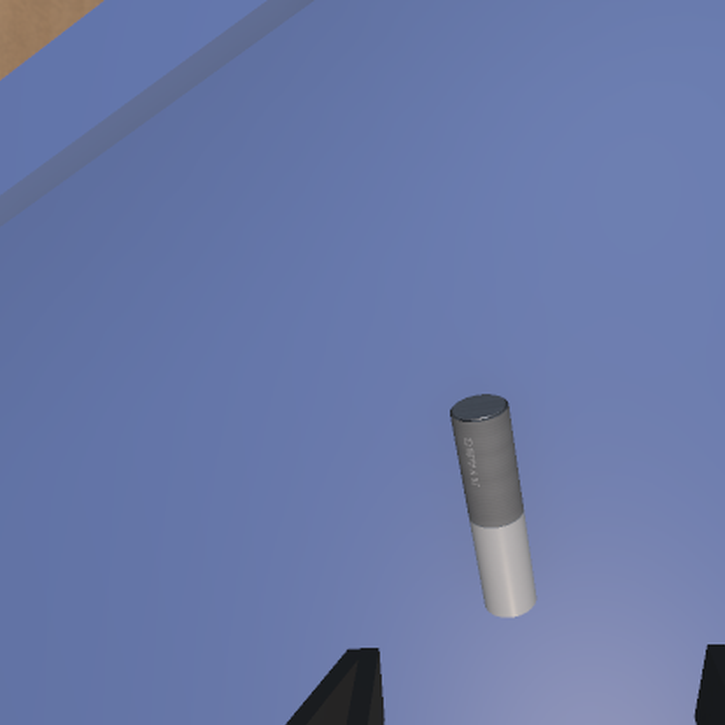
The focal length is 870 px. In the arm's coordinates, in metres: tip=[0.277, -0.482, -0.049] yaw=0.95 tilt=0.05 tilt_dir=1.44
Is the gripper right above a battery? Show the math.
Battery: pixel (494, 503)
Going straight down, the gripper lands at: (513, 517)
Error right in the image: about -0.004 m
Error up in the image: about 0.003 m
Image right, in the arm's axes = (cos(yaw), sin(yaw)) = (cos(0.95), sin(0.95)) = (0.582, 0.813)
Image up, in the arm's axes = (-sin(yaw), cos(yaw)) = (-0.813, 0.582)
Move = error right * image right + error up * image up = -0.004 * (0.582, 0.813) + 0.003 * (-0.813, 0.582) = (-0.005, -0.002) m
Goal = tip + move = (0.277, -0.482) + (-0.005, -0.002) = (0.272, -0.484) m
Distance to move = sqrt((-0.005)^2 + (-0.002)^2) = 0.005 m
Lined up (within 0.02 m)? 0.005 < 0.02, so yes
